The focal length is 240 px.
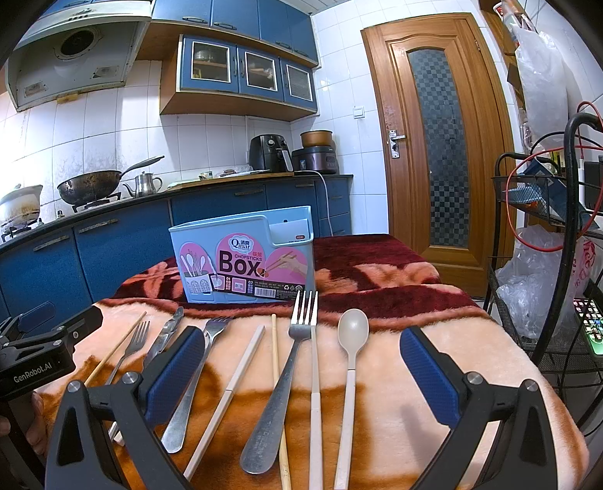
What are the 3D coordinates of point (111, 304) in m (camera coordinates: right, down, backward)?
(-0.324, 0.096, -0.299)

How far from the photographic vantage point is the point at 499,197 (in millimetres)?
425

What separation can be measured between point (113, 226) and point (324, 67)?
1783 mm

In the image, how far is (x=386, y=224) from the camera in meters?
1.56

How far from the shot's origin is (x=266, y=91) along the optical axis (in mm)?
1250

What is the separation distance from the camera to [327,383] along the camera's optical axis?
0.15 metres

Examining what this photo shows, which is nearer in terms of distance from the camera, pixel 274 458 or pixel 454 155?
pixel 274 458

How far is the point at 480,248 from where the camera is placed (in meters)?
1.13

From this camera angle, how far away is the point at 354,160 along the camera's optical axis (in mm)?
1586

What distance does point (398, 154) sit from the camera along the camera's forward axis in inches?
50.49

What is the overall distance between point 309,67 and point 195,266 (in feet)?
6.23

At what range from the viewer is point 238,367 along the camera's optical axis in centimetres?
16.4

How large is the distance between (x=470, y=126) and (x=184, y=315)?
1.54 meters

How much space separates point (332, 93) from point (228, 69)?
32.31 inches

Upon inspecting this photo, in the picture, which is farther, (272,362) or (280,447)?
(272,362)

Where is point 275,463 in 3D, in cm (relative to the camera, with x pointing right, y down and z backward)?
(-1.4, 11.6, -8.5)

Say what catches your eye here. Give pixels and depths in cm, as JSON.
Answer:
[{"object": "beige chopstick", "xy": [227, 398], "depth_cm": 13.4}, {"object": "upright pale-blue plastic holder", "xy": [242, 254], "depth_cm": 27.7}, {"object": "beige handle", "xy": [314, 378], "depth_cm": 14.9}, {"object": "matte beige spoon", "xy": [351, 355], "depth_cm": 16.4}, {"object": "broad-handled steel fork", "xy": [279, 386], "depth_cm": 14.4}, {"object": "wooden door", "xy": [436, 146], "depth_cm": 114.7}]

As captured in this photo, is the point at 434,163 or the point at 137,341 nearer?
the point at 137,341
